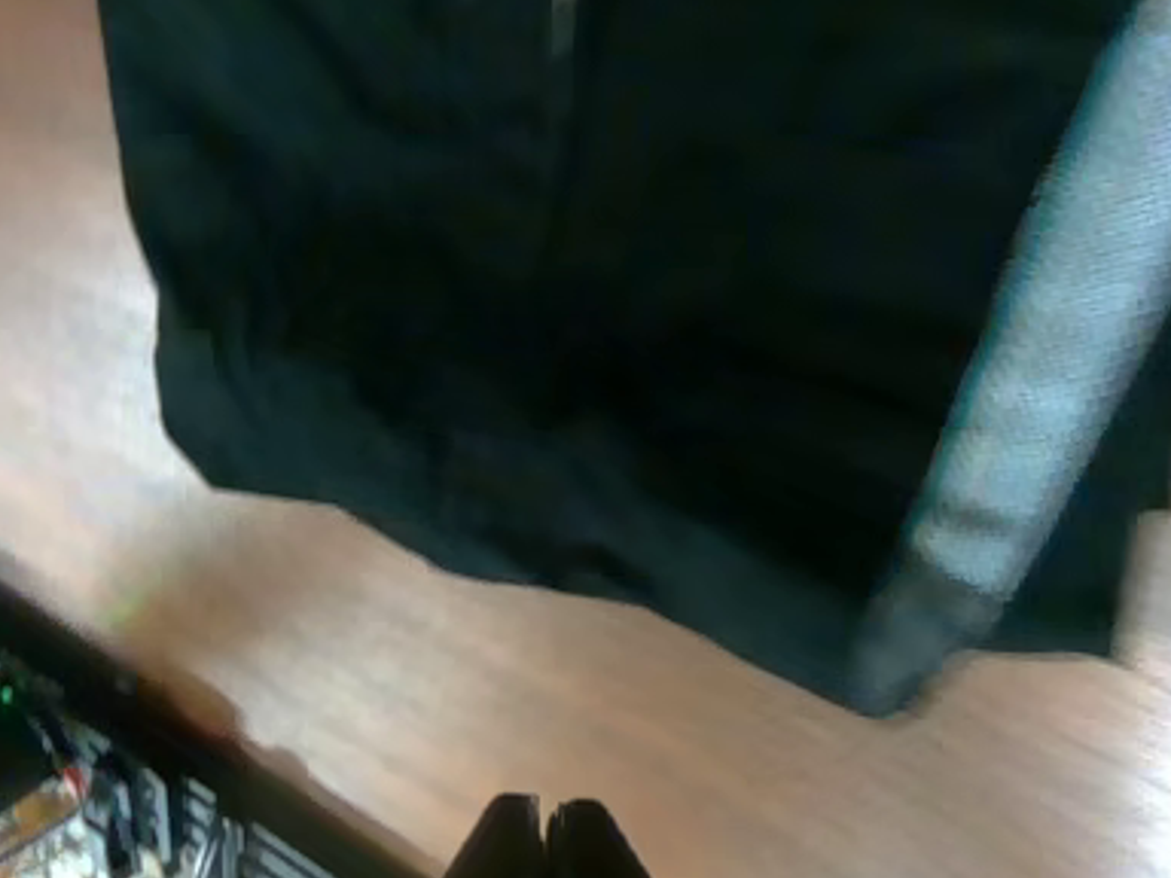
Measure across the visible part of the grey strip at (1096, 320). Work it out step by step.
Actual size ≈ 3.3 cm
Edge pixels: (1004, 274), (1151, 347)
Size in pixels = √((1151 − 1004)² + (347 − 274)²) = 164 px
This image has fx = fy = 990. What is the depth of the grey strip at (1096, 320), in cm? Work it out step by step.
Distance = focal length × actual size / size in pixels = 990 × 3.3 / 164 = 19.9 cm
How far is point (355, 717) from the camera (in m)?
0.41
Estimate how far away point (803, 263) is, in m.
0.23
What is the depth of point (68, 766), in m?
0.50
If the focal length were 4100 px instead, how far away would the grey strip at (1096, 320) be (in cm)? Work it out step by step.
Distance = focal length × actual size / size in pixels = 4100 × 3.3 / 164 = 82.5 cm
